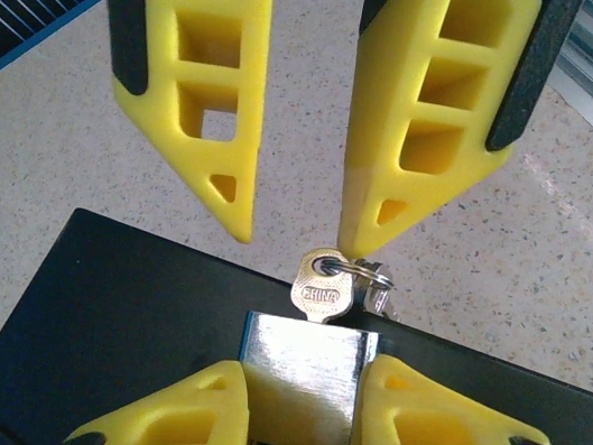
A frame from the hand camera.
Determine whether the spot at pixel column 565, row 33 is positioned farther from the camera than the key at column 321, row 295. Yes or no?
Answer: no
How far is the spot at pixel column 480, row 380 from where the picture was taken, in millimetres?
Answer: The spot at pixel column 480, row 380 sits about 95 millimetres away.
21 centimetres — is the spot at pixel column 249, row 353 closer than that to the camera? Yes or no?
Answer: yes
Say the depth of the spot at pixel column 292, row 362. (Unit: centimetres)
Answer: 8.8 centimetres or so.
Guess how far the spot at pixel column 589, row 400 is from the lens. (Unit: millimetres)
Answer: 87 millimetres from the camera.
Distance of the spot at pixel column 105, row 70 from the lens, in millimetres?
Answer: Roughly 491 millimetres from the viewpoint.
